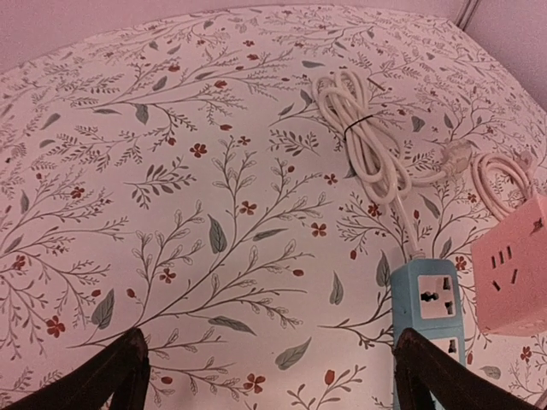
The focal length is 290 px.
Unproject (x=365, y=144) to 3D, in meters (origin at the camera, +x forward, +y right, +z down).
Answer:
(0.276, 0.094, -0.055)

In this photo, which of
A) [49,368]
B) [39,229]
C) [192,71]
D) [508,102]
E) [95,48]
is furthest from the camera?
[508,102]

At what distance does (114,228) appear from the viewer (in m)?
0.225

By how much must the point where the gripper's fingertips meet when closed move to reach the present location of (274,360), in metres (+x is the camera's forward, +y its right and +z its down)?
(0.094, 0.002, 0.061)

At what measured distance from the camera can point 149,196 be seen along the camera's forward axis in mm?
244

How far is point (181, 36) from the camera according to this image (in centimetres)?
38.4

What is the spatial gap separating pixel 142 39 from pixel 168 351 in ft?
1.409

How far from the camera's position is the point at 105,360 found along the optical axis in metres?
0.068

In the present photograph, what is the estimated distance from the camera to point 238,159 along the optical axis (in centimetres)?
27.2

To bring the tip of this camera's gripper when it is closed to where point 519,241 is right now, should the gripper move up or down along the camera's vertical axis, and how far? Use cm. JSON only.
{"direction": "up", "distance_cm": 3.1}

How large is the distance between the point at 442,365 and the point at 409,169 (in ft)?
0.840

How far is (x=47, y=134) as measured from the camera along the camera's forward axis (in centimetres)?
27.2

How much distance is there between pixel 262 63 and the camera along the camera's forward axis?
0.356 metres

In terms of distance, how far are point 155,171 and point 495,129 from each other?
47.2 cm

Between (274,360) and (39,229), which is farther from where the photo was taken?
(39,229)

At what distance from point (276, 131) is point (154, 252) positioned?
16.7cm

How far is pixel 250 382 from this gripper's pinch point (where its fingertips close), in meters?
0.114

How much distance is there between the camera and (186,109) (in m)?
0.301

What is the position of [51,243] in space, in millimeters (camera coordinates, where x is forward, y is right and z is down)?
(211, -198, 38)

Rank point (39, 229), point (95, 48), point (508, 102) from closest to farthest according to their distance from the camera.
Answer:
point (39, 229)
point (95, 48)
point (508, 102)

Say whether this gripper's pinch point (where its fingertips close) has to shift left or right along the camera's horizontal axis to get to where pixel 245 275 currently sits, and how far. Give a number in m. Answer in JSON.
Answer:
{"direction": "left", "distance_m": 0.020}

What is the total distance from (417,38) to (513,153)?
0.295m

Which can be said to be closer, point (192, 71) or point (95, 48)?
point (192, 71)

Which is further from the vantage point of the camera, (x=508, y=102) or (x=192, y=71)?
(x=508, y=102)

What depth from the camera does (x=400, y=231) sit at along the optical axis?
248 mm

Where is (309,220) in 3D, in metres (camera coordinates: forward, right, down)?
(0.246, 0.033, 0.017)

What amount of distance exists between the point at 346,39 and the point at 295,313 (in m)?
0.420
